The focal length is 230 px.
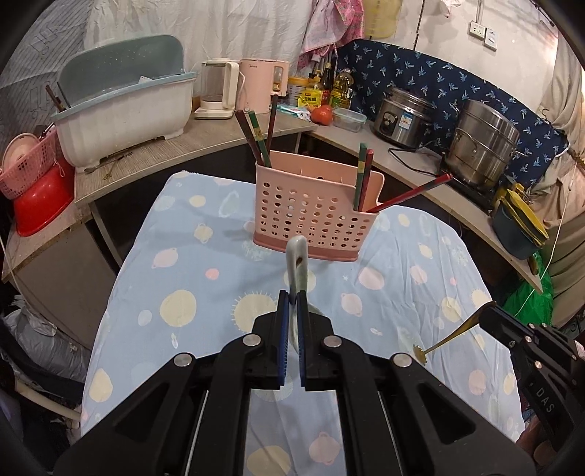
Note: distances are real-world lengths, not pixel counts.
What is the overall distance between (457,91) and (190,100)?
1.201 m

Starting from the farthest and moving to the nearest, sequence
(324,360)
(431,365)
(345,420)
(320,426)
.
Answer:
(431,365) > (320,426) > (324,360) > (345,420)

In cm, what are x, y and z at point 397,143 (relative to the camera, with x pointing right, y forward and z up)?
(47.1, 87.6, 42.6)

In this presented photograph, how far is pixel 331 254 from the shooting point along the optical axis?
376 mm

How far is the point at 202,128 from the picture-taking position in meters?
0.600

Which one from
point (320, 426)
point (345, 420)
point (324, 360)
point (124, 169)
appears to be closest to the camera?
point (345, 420)

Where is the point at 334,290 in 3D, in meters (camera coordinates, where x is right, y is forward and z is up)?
(0.064, 0.334, -0.080)

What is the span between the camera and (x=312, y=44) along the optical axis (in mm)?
890

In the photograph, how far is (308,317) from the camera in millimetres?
95

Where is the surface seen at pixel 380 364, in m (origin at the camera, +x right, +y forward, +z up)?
(0.032, 0.067, -0.046)

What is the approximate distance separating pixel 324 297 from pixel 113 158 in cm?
59.5

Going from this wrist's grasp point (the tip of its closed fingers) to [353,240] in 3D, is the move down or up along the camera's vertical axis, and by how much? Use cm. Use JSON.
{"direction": "up", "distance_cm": 3.1}

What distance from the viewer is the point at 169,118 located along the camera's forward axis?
1.526 feet

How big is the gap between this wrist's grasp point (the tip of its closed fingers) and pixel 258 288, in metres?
0.197

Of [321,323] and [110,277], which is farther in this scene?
[110,277]

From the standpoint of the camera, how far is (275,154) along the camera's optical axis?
0.329 metres

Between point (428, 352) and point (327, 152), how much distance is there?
0.844 metres

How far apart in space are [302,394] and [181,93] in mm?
666

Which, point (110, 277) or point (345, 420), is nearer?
point (345, 420)

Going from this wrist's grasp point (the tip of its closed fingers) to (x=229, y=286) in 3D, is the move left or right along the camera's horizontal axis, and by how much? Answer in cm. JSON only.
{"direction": "left", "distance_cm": 9.0}

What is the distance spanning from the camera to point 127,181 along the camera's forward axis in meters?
0.377

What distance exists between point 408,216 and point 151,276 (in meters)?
0.543

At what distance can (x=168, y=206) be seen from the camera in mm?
393

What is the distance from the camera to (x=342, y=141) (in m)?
0.771

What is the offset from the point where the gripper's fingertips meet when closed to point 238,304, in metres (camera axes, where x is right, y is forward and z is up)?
(-0.074, 0.161, -0.057)

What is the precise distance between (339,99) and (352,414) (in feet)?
4.033

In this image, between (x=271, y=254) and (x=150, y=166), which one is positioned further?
(x=150, y=166)
